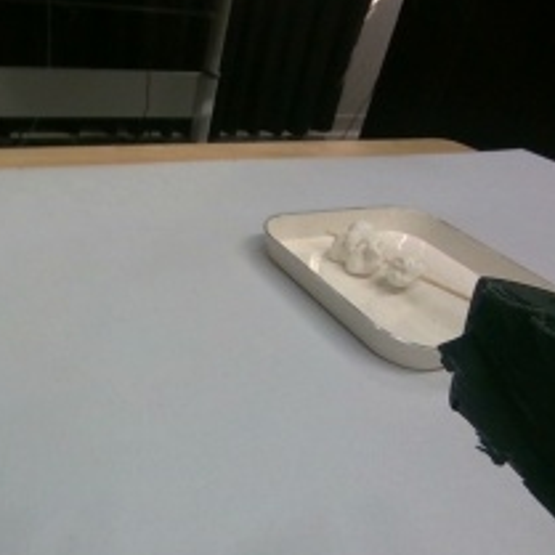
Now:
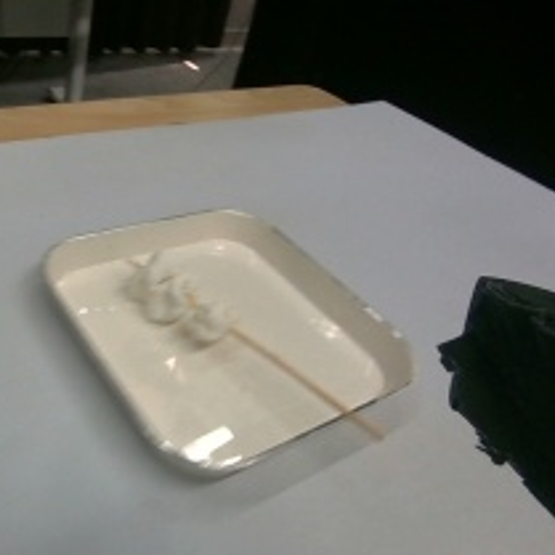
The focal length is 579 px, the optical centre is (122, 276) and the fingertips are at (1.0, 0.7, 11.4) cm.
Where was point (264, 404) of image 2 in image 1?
[452, 330]
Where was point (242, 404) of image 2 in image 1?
[436, 330]
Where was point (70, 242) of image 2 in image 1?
[281, 218]
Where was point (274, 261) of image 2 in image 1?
[444, 247]
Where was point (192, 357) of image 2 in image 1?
[387, 299]
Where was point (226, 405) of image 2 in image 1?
[425, 330]
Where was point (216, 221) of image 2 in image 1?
[392, 216]
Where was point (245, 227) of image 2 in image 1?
[416, 221]
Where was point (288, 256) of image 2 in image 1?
[456, 242]
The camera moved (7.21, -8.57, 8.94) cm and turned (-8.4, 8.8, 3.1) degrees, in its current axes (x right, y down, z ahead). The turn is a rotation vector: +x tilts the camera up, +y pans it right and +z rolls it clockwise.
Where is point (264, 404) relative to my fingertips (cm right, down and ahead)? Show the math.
In image 1: (452, 330)
Lens distortion: small
Corrected for the turn = (452, 330) rotated by (8.4, -8.8, -3.1) degrees = (343, 230)
Parallax in y = 230 − 404 = -174 px
Pixels from centre = 230 − 276 = -46 px
Depth = (focal length × move down − pixels from centre × move ahead) / parallax = (579 × (-8.57) − (-46) × 8.94) / (-174) = (-4962.03 − (-411.24)) / (-174) = -4550.79 / (-174) = 26.2 cm
Right of the camera = (x − centre x) × depth / focal length = (264 − 122) × 26.2 / 579 = 6.4 cm
Down from the camera = (y − centre y) × depth / focal length = (404 − 276) × 26.2 / 579 = 5.8 cm
From the fingertips = (right, down, depth) − fingertips = (6.4, 5.8, 26.2) − (1.0, 0.7, 11.4) = (5.4, 5.1, 14.8) cm
Is that point where the fingertips would close? no
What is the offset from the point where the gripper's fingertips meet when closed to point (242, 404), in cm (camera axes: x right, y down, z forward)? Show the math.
In image 1: (436, 330)
Lens distortion: small
Corrected for the turn = (436, 330) rotated by (8.4, -8.8, -3.1) degrees = (329, 230)
Parallax in y = 230 − 404 = -174 px
Pixels from centre = 230 − 276 = -46 px
Depth = (focal length × move down − pixels from centre × move ahead) / parallax = (579 × (-8.57) − (-46) × 8.94) / (-174) = (-4962.03 − (-411.24)) / (-174) = -4550.79 / (-174) = 26.2 cm
Right of the camera = (x − centre x) × depth / focal length = (242 − 122) × 26.2 / 579 = 5.4 cm
Down from the camera = (y − centre y) × depth / focal length = (404 − 276) × 26.2 / 579 = 5.8 cm
From the fingertips = (right, down, depth) − fingertips = (5.4, 5.8, 26.2) − (1.0, 0.7, 11.4) = (4.4, 5.1, 14.8) cm
Is that point where the fingertips would close? no
